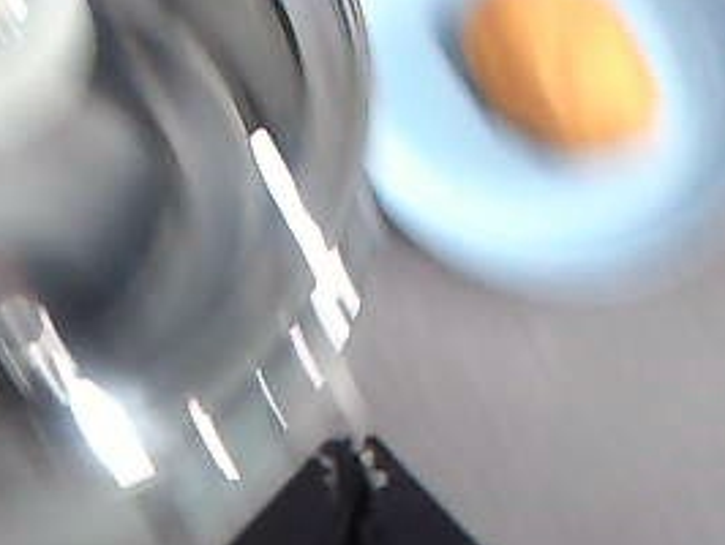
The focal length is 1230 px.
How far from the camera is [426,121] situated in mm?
530

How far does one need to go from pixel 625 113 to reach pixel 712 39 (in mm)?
93

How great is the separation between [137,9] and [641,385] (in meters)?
0.249

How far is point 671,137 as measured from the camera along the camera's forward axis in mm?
546

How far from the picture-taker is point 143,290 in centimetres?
45.7

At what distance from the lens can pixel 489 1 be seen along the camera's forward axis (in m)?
0.505

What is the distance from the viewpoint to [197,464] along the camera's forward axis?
1.196 ft

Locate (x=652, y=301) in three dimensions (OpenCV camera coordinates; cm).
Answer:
(12.2, 1.2, 52.1)

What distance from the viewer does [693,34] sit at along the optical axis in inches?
22.11

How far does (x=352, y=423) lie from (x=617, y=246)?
13.7 centimetres

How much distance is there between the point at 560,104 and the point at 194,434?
22.0cm

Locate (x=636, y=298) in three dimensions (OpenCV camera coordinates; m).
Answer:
(0.115, 0.011, 0.521)

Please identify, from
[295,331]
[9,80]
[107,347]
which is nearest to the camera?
[9,80]

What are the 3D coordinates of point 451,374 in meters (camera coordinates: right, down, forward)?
(0.035, 0.041, 0.496)

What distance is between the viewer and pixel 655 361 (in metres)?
0.512

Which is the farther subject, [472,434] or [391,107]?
[391,107]

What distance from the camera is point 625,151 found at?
1.772 feet

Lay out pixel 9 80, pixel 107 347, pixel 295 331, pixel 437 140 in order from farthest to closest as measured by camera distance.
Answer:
pixel 437 140 → pixel 107 347 → pixel 295 331 → pixel 9 80

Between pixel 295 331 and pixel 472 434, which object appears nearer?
pixel 295 331

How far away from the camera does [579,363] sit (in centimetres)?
50.6

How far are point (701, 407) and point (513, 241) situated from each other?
0.102 m

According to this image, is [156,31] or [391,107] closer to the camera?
[156,31]

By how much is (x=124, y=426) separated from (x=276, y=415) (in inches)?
2.13
